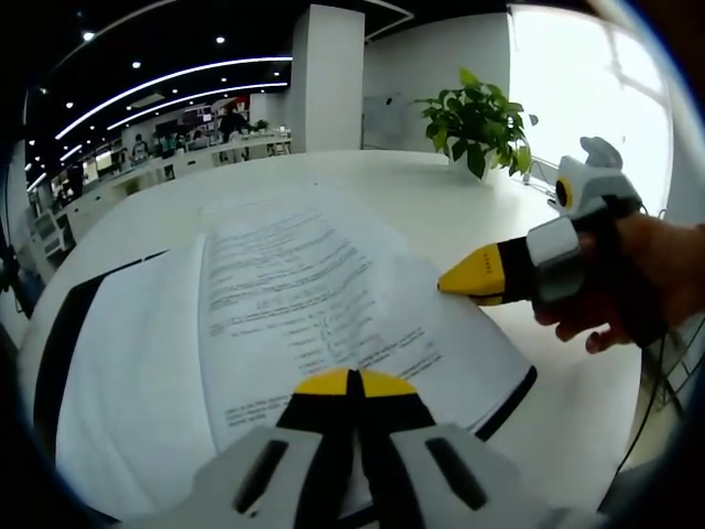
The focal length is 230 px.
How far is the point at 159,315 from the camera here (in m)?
0.14

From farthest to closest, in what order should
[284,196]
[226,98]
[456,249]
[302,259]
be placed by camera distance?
[226,98] > [284,196] > [456,249] > [302,259]

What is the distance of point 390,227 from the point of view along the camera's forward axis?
0.964 ft

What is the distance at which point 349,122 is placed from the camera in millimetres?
2511

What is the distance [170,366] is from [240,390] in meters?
0.06

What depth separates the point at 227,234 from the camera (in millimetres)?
244

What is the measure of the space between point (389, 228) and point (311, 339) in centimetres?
19.4

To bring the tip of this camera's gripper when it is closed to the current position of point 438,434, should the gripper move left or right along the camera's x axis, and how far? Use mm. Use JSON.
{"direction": "right", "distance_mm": 22}

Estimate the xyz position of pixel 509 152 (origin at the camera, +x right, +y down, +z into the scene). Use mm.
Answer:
(482, -348, 544)

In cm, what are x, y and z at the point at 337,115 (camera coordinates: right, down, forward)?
(-20.9, -179.1, 237.5)

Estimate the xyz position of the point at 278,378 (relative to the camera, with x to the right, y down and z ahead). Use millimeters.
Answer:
(-42, 62, 111)

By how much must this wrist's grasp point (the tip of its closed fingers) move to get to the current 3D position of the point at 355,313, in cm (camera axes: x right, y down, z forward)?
(-0.3, -2.5, 3.8)

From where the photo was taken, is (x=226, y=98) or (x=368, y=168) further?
(x=226, y=98)

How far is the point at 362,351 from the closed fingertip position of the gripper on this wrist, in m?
0.01

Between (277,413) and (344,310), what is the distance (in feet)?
0.27

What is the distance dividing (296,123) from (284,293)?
2.94 metres

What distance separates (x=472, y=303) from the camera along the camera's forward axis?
0.522ft

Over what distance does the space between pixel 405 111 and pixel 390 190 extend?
2.83 metres

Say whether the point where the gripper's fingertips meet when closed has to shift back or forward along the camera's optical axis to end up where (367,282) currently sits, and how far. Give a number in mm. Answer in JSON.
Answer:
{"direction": "forward", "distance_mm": 65}

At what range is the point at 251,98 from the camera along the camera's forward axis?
466.4 cm

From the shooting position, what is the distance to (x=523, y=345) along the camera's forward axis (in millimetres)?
140

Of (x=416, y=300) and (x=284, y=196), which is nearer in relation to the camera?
(x=416, y=300)

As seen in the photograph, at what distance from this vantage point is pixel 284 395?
0.337ft

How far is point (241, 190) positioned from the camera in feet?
1.46

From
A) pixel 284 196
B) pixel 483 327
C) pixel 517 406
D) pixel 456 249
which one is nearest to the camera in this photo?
pixel 517 406

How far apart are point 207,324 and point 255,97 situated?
22.942 feet

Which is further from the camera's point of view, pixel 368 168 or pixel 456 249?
pixel 368 168
